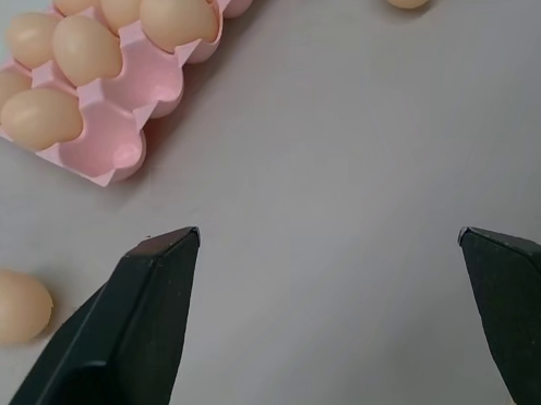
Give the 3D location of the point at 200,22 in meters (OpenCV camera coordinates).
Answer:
(-0.040, -0.104, 0.255)

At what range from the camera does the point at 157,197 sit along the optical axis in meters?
0.251

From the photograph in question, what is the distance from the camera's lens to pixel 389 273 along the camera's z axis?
19.1 cm

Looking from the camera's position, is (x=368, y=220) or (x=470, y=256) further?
(x=368, y=220)

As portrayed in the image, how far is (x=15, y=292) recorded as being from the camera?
217 mm

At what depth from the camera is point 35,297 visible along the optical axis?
221 mm

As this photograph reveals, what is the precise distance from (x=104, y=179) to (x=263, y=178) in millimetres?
85

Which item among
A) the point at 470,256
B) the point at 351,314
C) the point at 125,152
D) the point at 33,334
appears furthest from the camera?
the point at 125,152

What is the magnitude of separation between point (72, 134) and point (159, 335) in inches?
8.41

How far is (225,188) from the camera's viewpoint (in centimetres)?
24.1

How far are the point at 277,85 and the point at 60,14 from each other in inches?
6.18

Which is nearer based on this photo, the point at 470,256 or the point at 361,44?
the point at 470,256

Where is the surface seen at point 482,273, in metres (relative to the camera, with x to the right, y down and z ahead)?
(0.048, 0.016, 0.094)

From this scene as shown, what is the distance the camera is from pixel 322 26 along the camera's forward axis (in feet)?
0.904

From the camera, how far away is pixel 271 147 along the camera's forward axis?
245 millimetres

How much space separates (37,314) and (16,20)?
187mm

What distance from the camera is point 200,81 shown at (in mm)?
284

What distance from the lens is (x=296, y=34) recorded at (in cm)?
27.9

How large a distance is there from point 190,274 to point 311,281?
0.110 metres

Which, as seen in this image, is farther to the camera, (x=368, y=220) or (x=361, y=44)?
(x=361, y=44)

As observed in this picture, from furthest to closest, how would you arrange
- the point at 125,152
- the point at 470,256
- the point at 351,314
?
the point at 125,152 → the point at 351,314 → the point at 470,256

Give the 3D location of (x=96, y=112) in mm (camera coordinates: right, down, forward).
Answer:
(-100, -52, 254)

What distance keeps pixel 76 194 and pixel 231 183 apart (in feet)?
0.329
